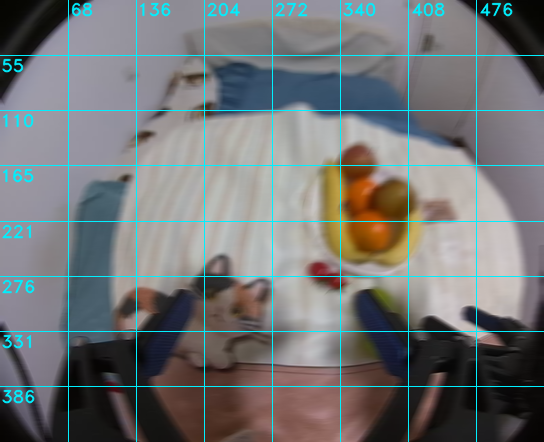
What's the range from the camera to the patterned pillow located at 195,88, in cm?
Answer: ~87.2 centimetres
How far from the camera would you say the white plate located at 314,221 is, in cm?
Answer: ~28.1 centimetres
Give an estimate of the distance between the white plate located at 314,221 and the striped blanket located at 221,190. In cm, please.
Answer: ~14.0 centimetres
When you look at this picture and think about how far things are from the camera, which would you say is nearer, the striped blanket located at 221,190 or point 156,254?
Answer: Point 156,254
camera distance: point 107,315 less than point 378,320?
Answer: No
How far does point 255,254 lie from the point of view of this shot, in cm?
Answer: ~25.8 centimetres
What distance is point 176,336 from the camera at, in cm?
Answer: ~8.0 centimetres
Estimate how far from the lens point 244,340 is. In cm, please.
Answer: ~20.8 centimetres
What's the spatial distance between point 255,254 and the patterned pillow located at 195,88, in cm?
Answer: ~108.0 centimetres
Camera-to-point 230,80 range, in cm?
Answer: ~103.2 centimetres
